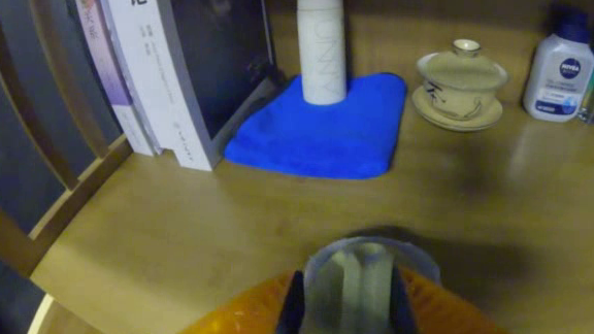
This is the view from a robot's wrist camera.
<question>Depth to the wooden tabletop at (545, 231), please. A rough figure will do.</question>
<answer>0.17 m</answer>
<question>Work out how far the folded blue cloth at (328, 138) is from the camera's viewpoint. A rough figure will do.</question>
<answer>0.26 m</answer>
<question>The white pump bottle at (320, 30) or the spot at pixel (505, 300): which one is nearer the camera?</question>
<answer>the spot at pixel (505, 300)</answer>
